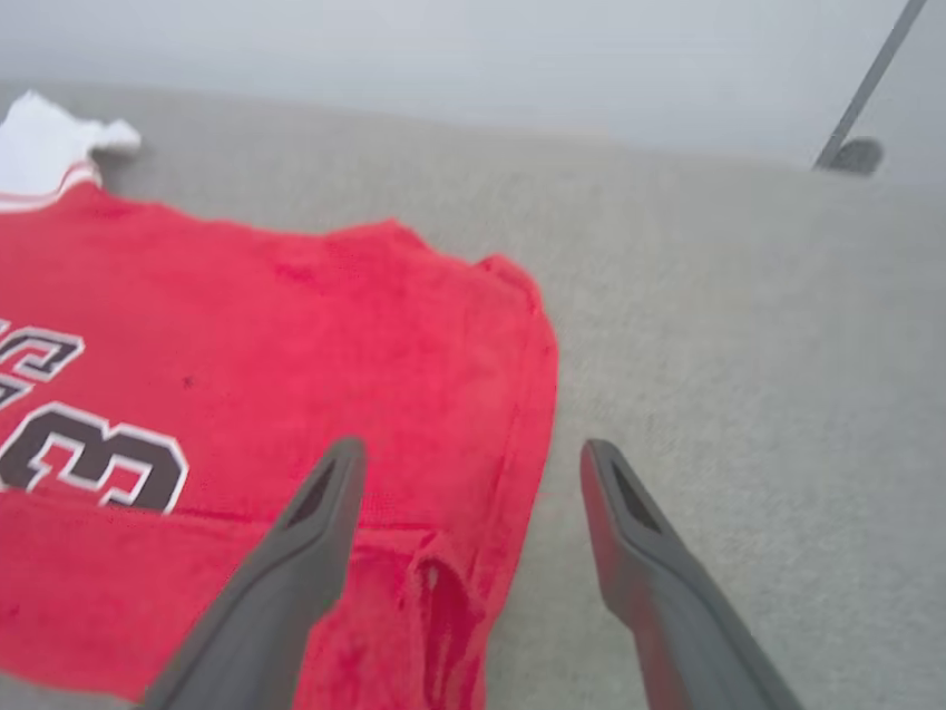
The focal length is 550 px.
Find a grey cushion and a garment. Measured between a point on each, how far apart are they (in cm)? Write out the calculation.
Grey cushion: at (849, 366), depth ≈ 26.5 cm
Garment: at (140, 351), depth ≈ 25.9 cm
Difference in the image plane ≈ 34.1 cm
Depth difference = 26.5 - 25.9 = 0.6 cm
Distance = √(difference in the image plane² + depth difference²) = √(34.1² + 0.6²) = 34.1 cm
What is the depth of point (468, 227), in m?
0.314
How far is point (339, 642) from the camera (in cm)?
19.1
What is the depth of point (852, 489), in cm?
23.1
